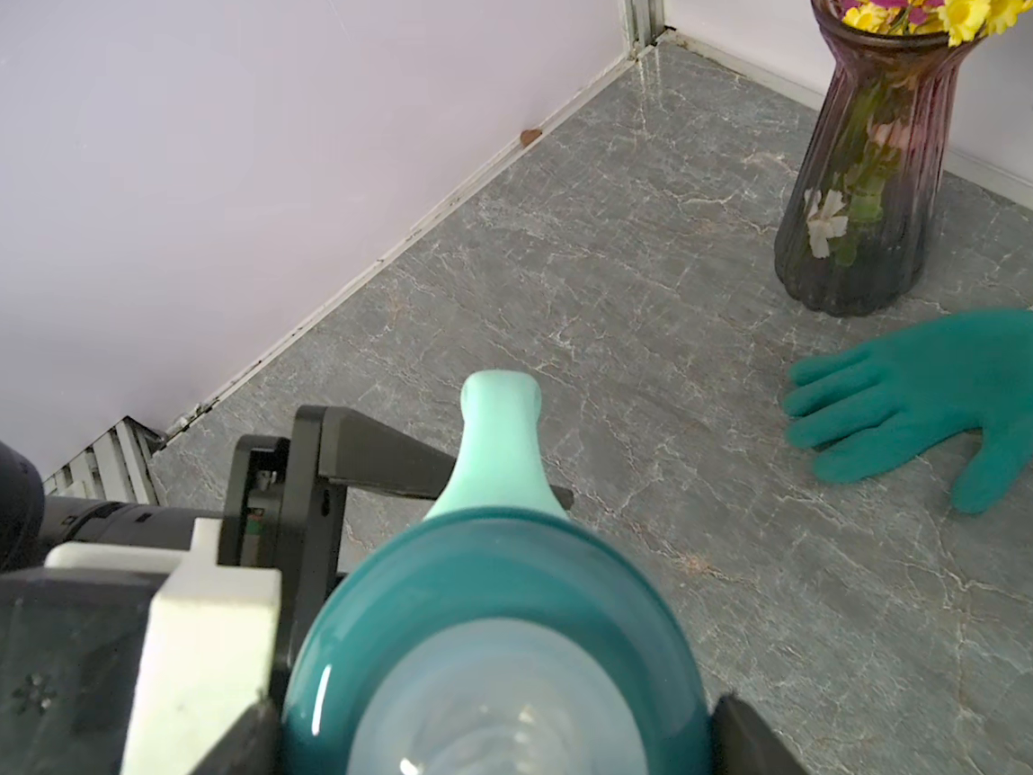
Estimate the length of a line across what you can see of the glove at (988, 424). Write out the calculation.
Actual size ~ 11.7 cm
Edge pixels: (955, 314), (1008, 487)
Apparent size = sqrt((1008 - 955)**2 + (487 - 314)**2) = 181 px
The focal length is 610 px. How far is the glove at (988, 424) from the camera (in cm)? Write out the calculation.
Distance = focal length * actual size / apparent size = 610 * 11.7 / 181 = 39.4 cm
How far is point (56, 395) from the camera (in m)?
0.580
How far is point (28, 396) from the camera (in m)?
0.567
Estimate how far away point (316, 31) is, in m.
0.524
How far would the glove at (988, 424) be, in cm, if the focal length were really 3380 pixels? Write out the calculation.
Distance = focal length * actual size / apparent size = 3380 * 11.7 / 181 = 218.5 cm
